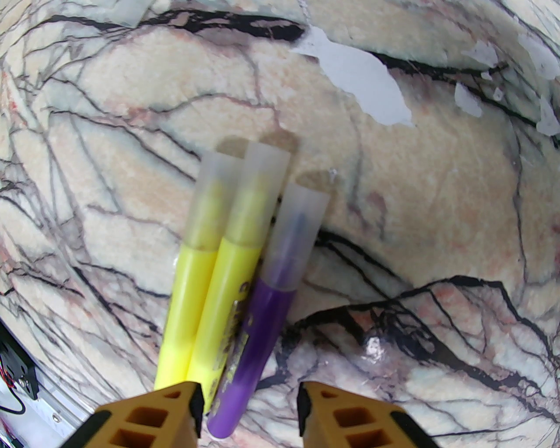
(1) Horizontal alignment with the purple pen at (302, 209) requires moving which way, left or right?
Options: left | right
Solution: right
(2) Based on the wrist camera, what up or down move of the end effector aligns it with the purple pen?
Options: up by 4.4 cm | down by 4.4 cm
Solution: up by 4.4 cm
(3) Determine the axial distance between the fingertips and the purple pen.
Options: 0.8 cm | 3.4 cm | 1.6 cm
Solution: 3.4 cm
